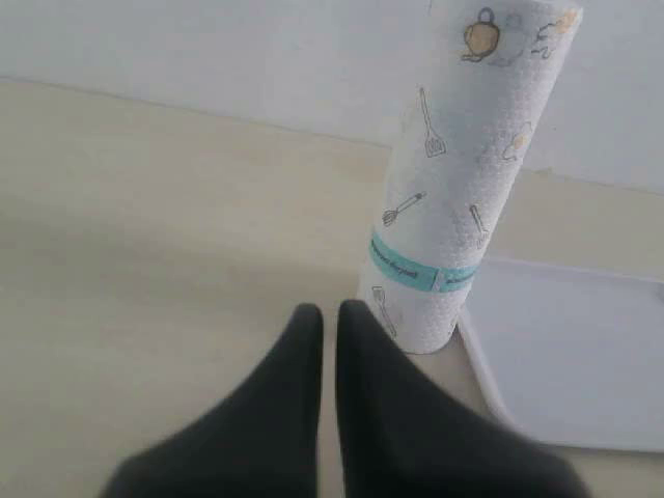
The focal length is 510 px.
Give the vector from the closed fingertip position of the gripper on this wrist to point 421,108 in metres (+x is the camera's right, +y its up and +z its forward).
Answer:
(0.051, 0.100, 0.175)

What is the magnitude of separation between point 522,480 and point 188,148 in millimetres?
573

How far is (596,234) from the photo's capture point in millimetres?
591

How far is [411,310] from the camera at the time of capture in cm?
35.4

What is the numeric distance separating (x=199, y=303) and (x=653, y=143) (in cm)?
63.7

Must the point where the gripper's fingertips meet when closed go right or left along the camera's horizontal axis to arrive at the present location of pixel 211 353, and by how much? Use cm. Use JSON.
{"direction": "left", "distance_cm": 8.1}

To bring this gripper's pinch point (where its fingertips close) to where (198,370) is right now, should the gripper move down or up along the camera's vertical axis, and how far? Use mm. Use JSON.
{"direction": "down", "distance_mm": 61}

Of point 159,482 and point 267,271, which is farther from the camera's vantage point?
point 267,271

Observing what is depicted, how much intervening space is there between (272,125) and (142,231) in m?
0.297

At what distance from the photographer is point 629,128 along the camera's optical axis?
67.9 cm

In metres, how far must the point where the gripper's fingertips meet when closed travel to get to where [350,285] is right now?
0.310

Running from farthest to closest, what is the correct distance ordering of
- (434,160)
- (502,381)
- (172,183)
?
(172,183)
(502,381)
(434,160)

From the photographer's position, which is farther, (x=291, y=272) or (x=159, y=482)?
(x=291, y=272)

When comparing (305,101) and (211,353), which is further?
(305,101)

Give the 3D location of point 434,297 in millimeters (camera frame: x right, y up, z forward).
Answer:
(71, -48, 347)

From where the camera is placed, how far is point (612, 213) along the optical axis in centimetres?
64.9

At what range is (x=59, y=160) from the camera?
51.0cm

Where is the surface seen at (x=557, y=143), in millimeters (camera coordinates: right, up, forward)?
(307, 111, 695)

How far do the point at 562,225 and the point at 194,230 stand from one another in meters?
0.415

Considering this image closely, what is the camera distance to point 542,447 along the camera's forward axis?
0.328 metres

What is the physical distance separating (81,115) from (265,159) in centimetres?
21.9

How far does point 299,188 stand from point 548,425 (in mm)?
327

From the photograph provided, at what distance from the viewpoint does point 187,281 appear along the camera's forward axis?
0.395 metres

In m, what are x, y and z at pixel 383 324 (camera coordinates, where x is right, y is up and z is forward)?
(0.039, -0.071, 0.371)

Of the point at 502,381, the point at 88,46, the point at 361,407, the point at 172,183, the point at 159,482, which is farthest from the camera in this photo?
the point at 88,46

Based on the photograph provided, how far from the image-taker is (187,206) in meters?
0.483

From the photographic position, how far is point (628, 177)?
722 millimetres
